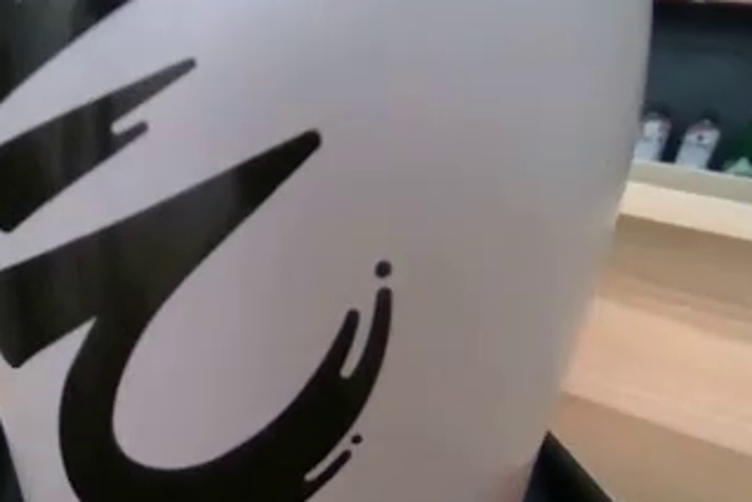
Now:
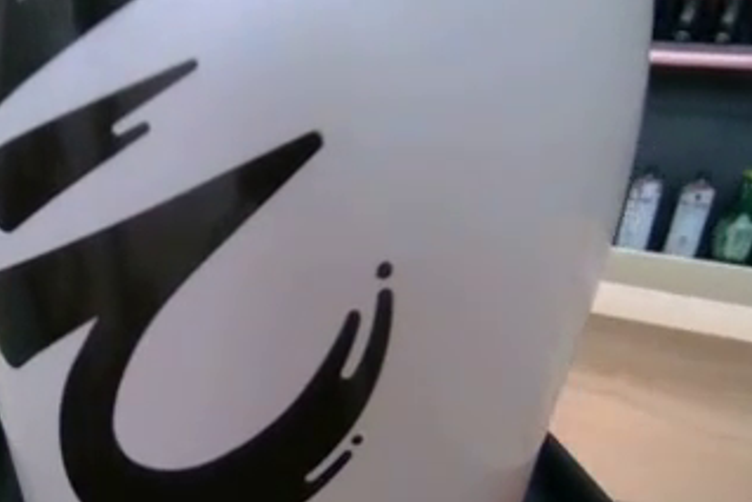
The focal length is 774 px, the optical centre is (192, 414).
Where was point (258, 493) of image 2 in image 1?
on the gripper
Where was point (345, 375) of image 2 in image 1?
on the gripper
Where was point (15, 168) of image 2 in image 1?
on the gripper
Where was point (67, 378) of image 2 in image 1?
on the gripper
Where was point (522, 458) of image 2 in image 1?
on the gripper
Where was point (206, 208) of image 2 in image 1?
on the gripper
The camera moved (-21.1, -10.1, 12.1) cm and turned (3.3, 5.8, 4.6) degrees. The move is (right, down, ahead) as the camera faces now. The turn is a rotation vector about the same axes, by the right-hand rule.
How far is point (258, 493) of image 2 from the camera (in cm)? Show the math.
In image 1: it moves with the camera, so can't triangulate
Estimated depth: about 7.0 cm
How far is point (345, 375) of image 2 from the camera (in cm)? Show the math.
In image 1: it moves with the camera, so can't triangulate
Estimated depth: about 6.5 cm
